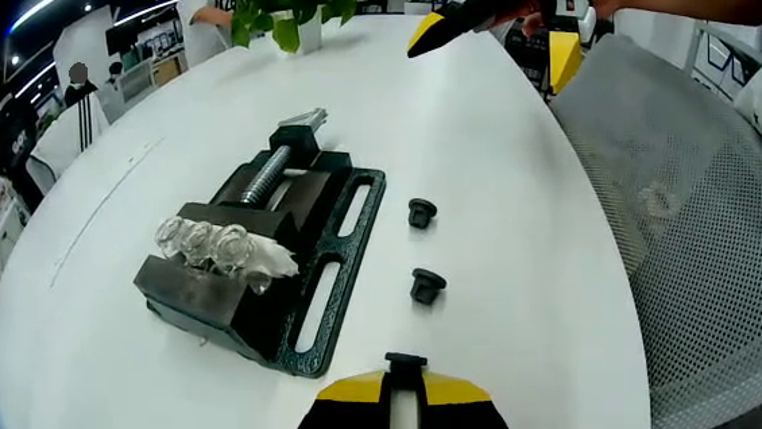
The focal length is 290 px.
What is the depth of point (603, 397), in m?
0.111
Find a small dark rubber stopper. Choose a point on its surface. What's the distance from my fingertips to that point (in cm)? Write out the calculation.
Where the fingertips would meet: at (404, 385), depth ≈ 11.6 cm
Small dark rubber stopper: at (428, 288), depth ≈ 15.0 cm
Ahead = object depth - fingertip depth = 15.0 - 11.6 = 3.4 cm
Right of the fingertips ≈ 1.3 cm
Down from the fingertips ≈ -3.9 cm
Straight-line distance = √(ahead² + right² + down²) = √(3.4² + 1.3² + (-3.9)²) = 5.3 cm
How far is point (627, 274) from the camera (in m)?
0.177
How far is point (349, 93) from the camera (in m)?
0.350
